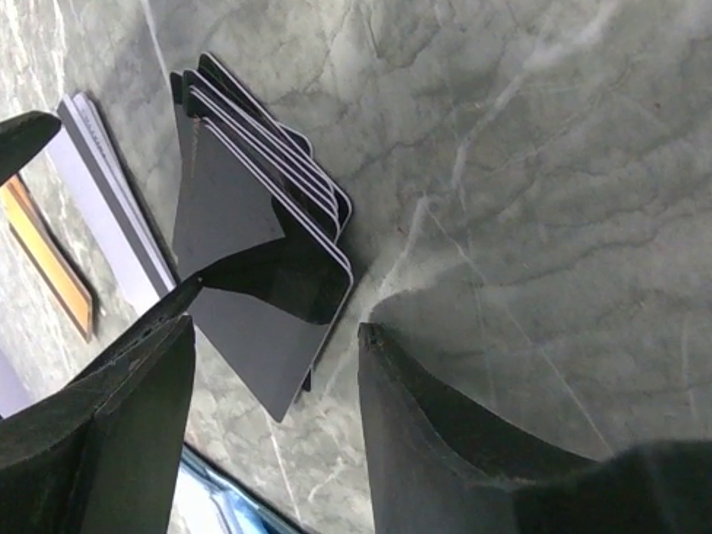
[request] Which one is deeper in the image, the spot at pixel <222, 495> or the spot at pixel <85, 9>? Format: JSON
[reply] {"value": "spot at pixel <222, 495>"}
[request] Tell me which of the spot at pixel <321, 216> and the spot at pixel <521, 126> is more distant from the lens. Format: JSON
[reply] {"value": "spot at pixel <321, 216>"}
[request] Estimate the camera's range to the spot at pixel <498, 132>. Answer in inches. Format: JSON
[reply] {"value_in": 4.0}
